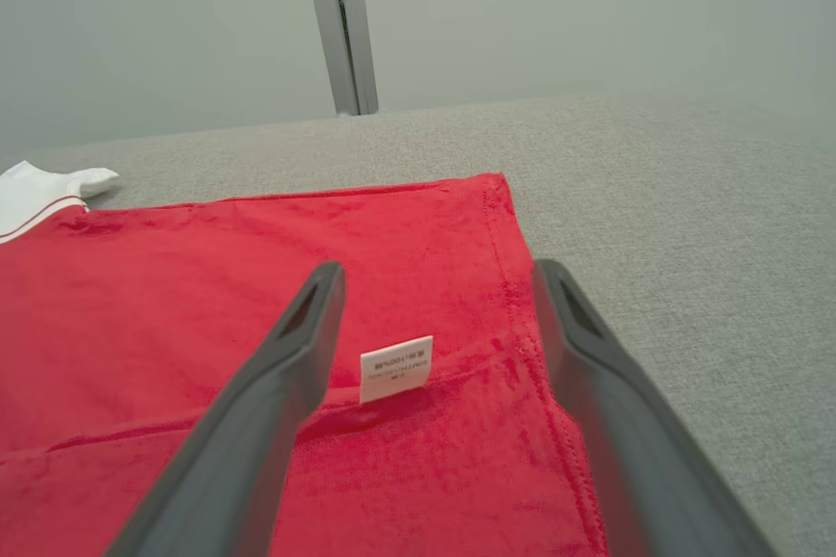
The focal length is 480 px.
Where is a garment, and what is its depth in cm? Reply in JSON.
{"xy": [85, 317], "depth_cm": 24.4}
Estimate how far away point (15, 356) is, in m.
0.23
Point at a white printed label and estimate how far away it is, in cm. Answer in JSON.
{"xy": [393, 365], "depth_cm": 16.9}
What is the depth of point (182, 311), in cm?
24.3
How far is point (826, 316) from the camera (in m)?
0.22
